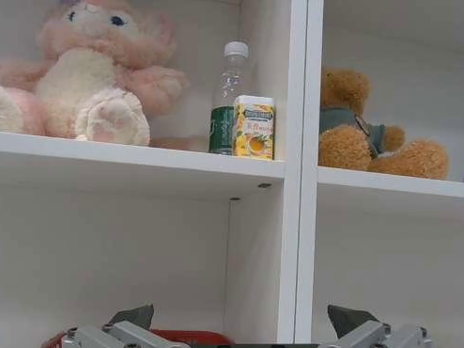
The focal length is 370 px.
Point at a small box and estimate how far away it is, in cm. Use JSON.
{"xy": [254, 111], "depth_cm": 41.7}
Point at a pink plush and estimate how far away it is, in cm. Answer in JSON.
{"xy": [101, 79], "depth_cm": 45.5}
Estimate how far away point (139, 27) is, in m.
0.502
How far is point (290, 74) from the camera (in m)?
0.395
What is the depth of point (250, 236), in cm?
49.6
